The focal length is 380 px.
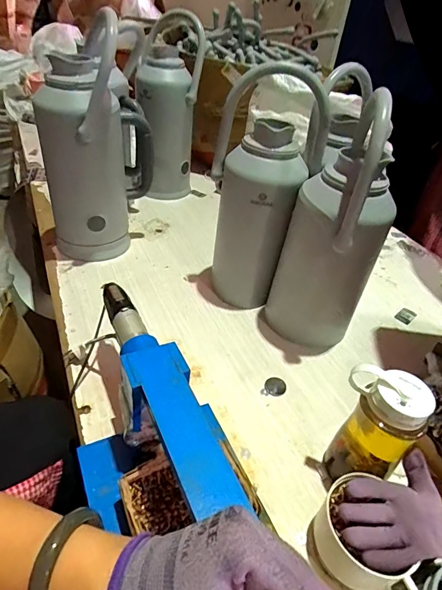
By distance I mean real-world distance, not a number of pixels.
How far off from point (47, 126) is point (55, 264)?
28.7cm

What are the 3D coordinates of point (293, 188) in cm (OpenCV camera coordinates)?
(12.4, -18.2, 65.2)

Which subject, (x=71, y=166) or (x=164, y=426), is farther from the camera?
(x=71, y=166)

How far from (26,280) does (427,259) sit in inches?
50.68

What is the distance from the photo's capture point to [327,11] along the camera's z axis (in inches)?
70.66

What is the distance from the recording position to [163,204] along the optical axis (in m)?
1.133

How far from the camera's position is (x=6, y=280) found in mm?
922

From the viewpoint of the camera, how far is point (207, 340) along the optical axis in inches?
28.44

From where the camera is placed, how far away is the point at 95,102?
655mm

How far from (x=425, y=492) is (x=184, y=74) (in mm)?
977

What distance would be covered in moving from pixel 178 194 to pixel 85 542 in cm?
102.7

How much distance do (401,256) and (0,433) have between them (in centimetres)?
98.5

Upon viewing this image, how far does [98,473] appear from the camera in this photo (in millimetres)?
502

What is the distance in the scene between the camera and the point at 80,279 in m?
0.823

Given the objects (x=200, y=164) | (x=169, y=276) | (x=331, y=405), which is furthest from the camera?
(x=200, y=164)

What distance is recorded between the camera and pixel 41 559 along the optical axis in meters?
0.252

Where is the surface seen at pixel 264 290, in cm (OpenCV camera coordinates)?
(9.1, -0.9, 79.1)

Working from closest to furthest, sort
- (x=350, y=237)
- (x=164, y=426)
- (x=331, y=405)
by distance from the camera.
(x=164, y=426)
(x=350, y=237)
(x=331, y=405)

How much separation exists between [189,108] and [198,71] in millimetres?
90

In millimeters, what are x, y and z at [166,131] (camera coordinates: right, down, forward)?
(-146, -438, 1020)

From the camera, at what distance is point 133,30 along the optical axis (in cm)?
87.7

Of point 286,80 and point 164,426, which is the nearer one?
point 164,426
